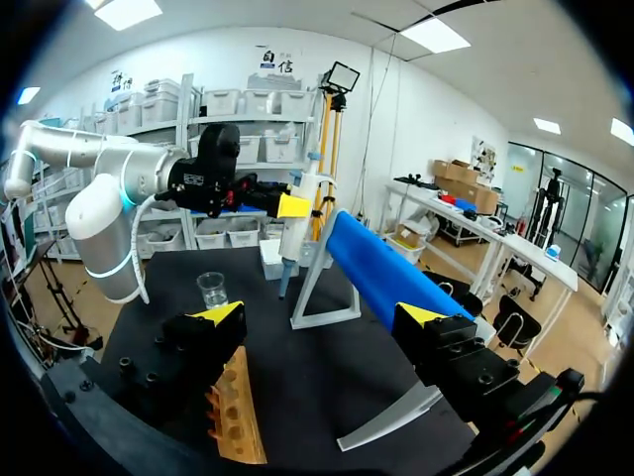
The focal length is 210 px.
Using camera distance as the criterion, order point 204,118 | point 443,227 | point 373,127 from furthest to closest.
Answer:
point 443,227 > point 373,127 > point 204,118

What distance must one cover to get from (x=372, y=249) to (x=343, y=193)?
95.28 inches

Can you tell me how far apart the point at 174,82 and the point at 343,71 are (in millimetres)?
1515

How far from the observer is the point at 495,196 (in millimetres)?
2476

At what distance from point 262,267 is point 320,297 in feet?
0.712

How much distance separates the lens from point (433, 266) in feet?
7.163

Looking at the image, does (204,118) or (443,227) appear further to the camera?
(443,227)

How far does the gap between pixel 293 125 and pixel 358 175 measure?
1293 millimetres

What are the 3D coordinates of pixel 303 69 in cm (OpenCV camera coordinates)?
(-20.0, -182.0, 183.4)

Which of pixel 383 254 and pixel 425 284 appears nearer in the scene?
pixel 425 284

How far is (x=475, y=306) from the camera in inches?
46.17

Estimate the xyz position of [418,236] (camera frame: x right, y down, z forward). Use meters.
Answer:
(1.034, 0.050, 2.062)

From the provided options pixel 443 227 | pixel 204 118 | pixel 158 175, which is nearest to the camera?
pixel 158 175

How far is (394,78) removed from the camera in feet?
7.101

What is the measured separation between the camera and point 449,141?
2.836 m

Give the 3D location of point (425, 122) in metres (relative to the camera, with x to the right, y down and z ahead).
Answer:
(1.570, -1.648, 2.563)

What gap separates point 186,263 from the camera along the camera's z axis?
0.595m

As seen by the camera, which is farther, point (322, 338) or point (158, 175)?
point (322, 338)

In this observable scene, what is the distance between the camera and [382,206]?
9.464 ft

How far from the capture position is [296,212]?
0.813 ft

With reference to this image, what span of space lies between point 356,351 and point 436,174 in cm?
316.2

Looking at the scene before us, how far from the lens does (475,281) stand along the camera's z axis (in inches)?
53.08

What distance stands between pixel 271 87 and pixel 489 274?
2.748 metres
